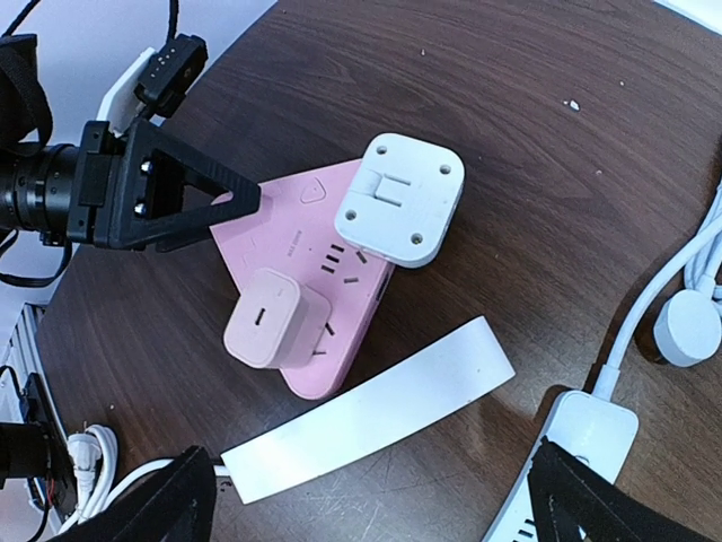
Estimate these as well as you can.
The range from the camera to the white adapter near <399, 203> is 18 cm.
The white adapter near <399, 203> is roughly 5 cm across.
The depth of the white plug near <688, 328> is 14 cm.
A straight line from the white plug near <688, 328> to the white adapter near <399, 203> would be 16 cm long.
